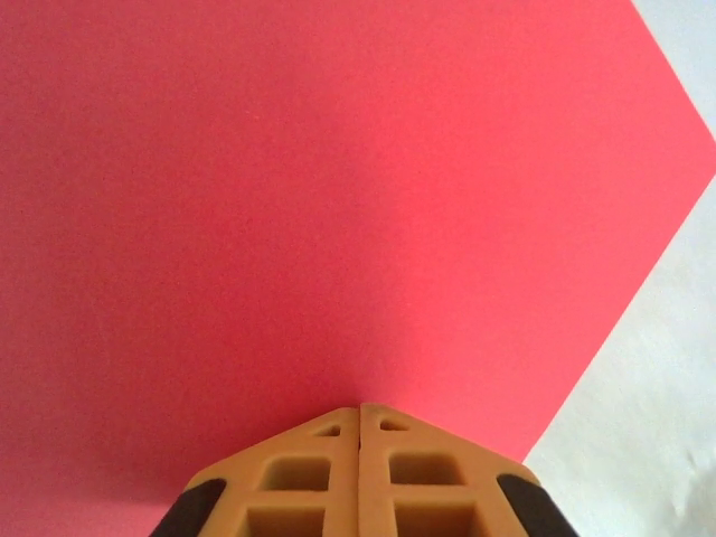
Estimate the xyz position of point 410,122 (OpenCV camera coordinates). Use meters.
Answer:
(0.010, -0.026, 0.079)

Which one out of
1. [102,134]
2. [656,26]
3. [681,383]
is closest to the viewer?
[102,134]

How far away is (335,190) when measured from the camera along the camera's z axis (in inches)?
3.05

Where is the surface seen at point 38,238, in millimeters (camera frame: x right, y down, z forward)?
(-47, -4, 64)

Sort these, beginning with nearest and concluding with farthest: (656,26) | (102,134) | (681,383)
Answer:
1. (102,134)
2. (656,26)
3. (681,383)

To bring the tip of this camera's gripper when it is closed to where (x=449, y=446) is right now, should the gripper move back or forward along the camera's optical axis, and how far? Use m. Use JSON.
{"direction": "back", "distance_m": 0.022}

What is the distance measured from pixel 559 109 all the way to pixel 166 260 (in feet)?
0.27

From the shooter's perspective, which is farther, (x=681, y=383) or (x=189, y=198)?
(x=681, y=383)

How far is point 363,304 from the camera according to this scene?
0.09 metres

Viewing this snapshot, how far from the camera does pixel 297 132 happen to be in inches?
2.85

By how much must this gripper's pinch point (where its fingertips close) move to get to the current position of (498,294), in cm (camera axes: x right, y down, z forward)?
(3.2, -2.8, 0.4)

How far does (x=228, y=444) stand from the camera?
8.4 cm

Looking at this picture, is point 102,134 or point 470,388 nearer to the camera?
point 102,134

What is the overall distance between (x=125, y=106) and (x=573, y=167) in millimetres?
87

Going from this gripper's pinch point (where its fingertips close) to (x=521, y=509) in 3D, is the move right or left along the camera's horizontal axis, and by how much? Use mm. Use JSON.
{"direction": "right", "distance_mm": 21}

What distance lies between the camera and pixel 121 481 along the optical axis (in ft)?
0.26

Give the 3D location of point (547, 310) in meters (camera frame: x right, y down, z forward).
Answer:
(0.047, 0.011, 0.105)

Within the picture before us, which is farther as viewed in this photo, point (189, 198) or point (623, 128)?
point (623, 128)

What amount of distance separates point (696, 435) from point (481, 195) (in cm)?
14.3

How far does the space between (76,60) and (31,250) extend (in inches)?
1.10

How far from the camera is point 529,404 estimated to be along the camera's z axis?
0.11 metres

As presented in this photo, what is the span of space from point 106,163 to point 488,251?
0.238 ft

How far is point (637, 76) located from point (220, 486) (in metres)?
0.11

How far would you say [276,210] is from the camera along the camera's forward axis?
0.07m

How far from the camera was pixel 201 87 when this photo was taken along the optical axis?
6.6 centimetres

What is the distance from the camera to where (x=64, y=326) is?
68mm

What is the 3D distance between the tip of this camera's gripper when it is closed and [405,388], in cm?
1.3
